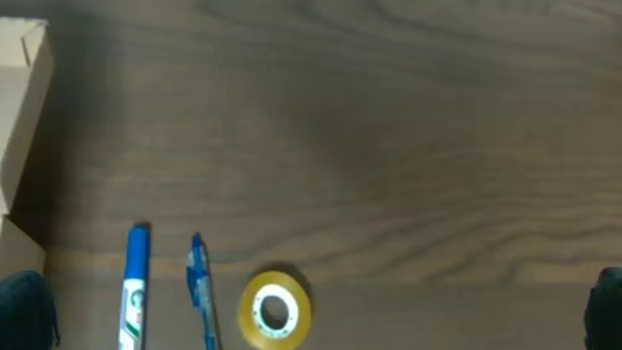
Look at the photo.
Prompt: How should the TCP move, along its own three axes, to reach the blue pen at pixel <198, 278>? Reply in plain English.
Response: Move the gripper 9.2 cm left, 21.7 cm down and 25.6 cm forward.

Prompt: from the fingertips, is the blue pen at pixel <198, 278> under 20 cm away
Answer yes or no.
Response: No

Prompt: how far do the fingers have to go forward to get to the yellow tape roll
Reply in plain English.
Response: 22.3 cm along the approach axis.

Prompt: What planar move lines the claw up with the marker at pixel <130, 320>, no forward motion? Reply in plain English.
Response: Jog 13.4 cm left and 22.4 cm down.

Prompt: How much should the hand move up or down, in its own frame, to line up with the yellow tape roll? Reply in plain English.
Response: 24.3 cm down relative to the gripper axis.

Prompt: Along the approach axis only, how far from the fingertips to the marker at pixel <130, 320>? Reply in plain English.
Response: Roughly 22.0 cm.

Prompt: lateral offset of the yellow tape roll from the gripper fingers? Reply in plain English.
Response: Roughly 3.2 cm left.

